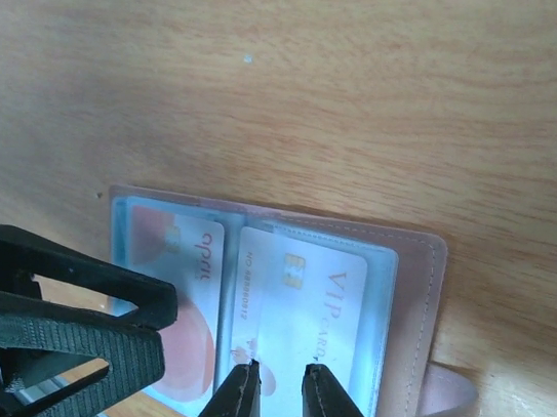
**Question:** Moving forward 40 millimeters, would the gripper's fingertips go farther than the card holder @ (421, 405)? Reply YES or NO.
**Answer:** YES.

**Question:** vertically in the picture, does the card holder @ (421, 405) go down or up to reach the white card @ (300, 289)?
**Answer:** up

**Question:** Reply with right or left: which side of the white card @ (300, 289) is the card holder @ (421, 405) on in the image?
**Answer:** right

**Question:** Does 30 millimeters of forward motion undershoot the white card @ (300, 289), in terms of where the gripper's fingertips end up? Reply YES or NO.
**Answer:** YES.

